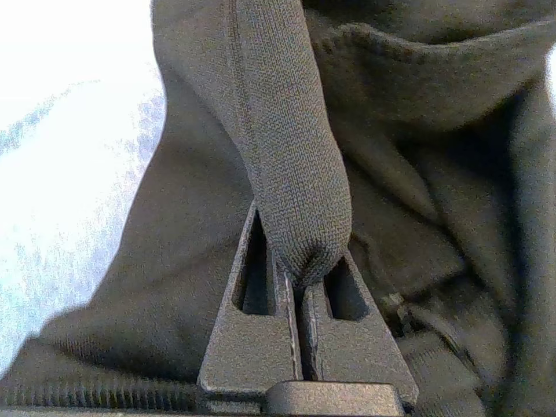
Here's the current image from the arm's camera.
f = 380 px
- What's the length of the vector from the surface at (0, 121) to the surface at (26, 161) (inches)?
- About 1 in apart.
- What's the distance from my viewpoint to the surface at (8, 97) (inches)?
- Around 7 in.
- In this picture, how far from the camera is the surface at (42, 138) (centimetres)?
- It's 17 cm away.
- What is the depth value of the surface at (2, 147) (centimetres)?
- It's 16 cm away.
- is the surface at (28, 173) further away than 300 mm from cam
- no
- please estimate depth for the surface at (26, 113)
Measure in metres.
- 0.17 m or so.
